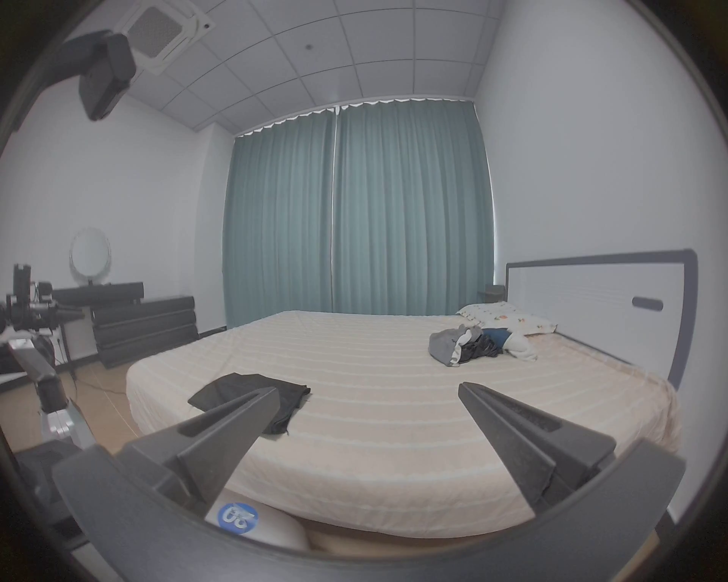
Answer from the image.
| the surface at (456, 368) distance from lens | 67cm |
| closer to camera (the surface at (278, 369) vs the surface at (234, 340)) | The surface at (278, 369) |
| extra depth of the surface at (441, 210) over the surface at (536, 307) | 77cm |
